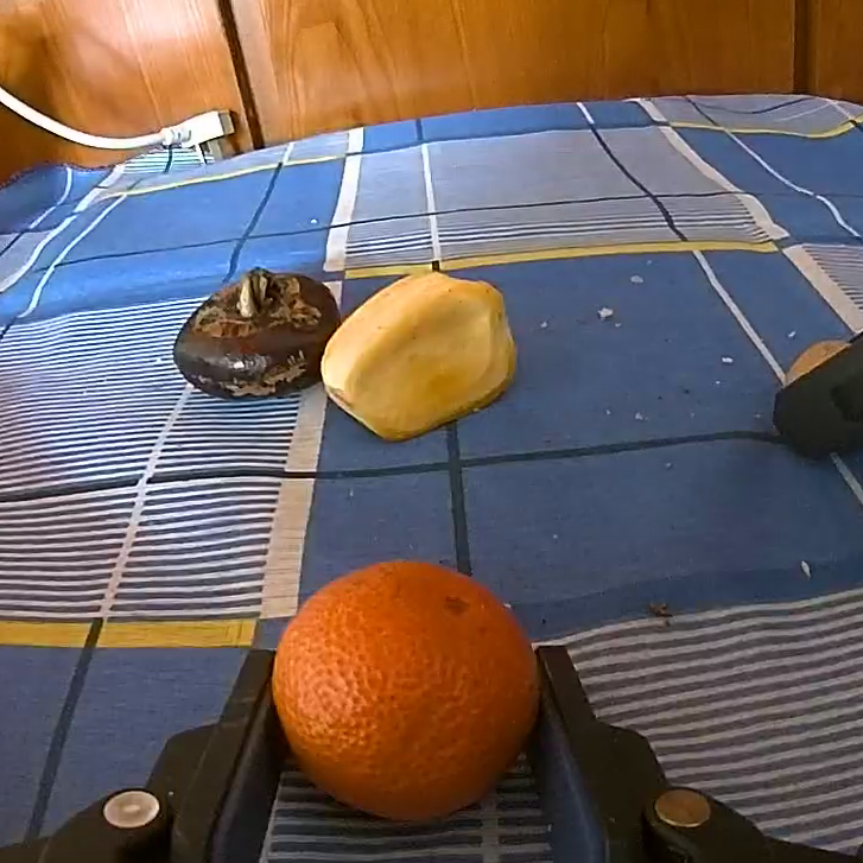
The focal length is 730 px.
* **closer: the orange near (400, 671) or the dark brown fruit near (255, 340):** orange
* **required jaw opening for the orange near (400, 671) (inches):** 1.4
